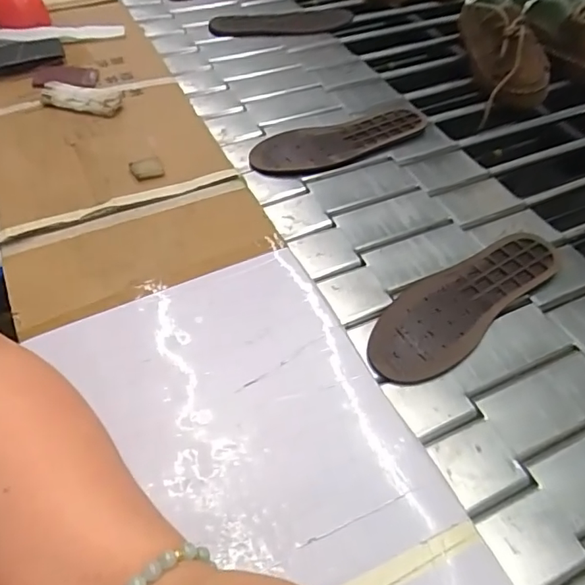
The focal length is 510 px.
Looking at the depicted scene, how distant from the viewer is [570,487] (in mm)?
397

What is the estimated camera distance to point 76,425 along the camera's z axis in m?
0.265

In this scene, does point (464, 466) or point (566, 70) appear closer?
point (464, 466)

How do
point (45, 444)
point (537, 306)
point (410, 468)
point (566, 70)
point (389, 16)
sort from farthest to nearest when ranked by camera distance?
point (389, 16) → point (566, 70) → point (537, 306) → point (410, 468) → point (45, 444)

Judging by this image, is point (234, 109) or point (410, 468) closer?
point (410, 468)

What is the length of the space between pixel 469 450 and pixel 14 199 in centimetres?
49.2

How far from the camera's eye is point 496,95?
2.424ft

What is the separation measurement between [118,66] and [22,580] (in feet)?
2.173

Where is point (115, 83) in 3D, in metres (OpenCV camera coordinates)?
(-0.232, -0.273, 0.669)

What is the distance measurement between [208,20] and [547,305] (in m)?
0.753

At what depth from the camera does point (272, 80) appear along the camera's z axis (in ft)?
2.527

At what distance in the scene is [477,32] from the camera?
2.630ft

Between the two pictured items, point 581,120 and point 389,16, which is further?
point 389,16

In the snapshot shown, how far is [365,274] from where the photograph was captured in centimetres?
53.4

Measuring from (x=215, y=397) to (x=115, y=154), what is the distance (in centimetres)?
32.1

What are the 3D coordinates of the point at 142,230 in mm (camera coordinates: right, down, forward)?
(-146, -61, 497)

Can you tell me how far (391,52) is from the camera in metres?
0.845

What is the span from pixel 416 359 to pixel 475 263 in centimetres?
14.0

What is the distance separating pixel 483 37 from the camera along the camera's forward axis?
78.3 centimetres

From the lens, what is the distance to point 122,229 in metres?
0.500

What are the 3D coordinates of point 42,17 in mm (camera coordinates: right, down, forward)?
(-366, -402, 747)

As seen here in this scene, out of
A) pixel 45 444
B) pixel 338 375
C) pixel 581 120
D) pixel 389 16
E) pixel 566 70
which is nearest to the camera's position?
pixel 45 444

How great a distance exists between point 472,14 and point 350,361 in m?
0.690
